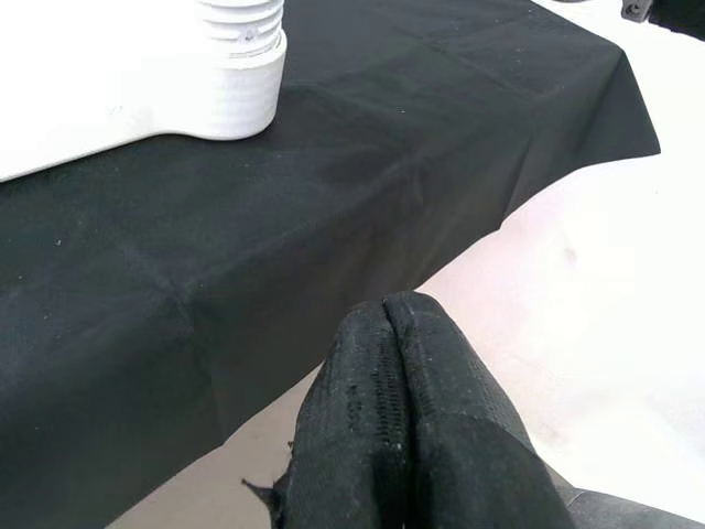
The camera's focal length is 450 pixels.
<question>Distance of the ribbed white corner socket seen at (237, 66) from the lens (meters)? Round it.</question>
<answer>0.23 meters</answer>
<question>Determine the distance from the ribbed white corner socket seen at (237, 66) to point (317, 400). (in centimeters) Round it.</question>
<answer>21 centimeters</answer>
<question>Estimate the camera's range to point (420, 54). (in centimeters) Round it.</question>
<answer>39 centimeters</answer>
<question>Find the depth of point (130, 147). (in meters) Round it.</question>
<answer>0.23 meters</answer>
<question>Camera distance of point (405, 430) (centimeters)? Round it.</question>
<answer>6 centimeters</answer>
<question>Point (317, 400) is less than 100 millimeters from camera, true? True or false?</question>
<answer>True</answer>
